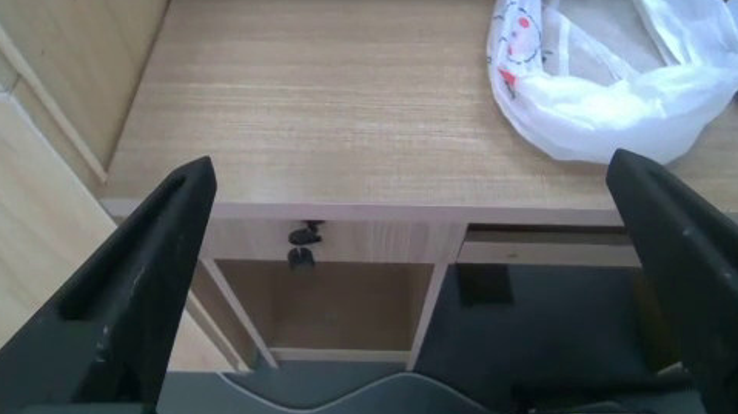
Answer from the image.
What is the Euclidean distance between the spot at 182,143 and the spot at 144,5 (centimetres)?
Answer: 16.6 cm.
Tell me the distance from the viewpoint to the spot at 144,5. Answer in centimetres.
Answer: 50.3 cm.
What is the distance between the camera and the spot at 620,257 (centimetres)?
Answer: 55.2 cm.
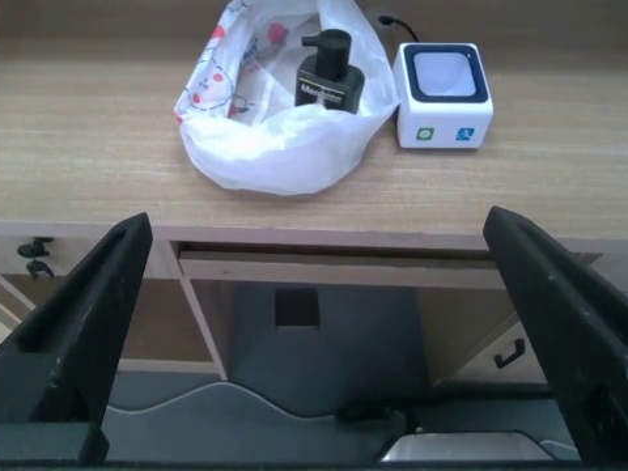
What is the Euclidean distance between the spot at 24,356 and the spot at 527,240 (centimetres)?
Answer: 11.8 cm.
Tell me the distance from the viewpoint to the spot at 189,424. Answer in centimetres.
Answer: 98.6 cm.
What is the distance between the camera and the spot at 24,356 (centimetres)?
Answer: 7.4 cm.
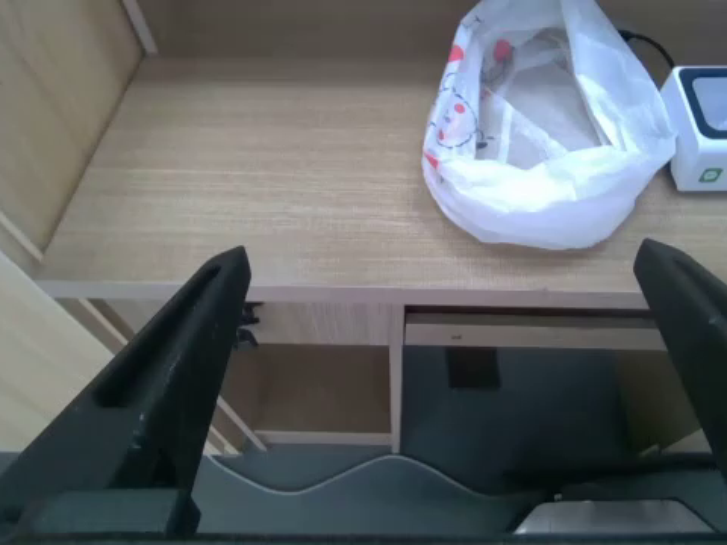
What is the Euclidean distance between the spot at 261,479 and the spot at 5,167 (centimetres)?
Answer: 80.0 cm.
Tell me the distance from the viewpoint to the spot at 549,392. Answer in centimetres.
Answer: 110.5 cm.
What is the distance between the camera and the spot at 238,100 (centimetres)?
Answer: 57.2 cm.
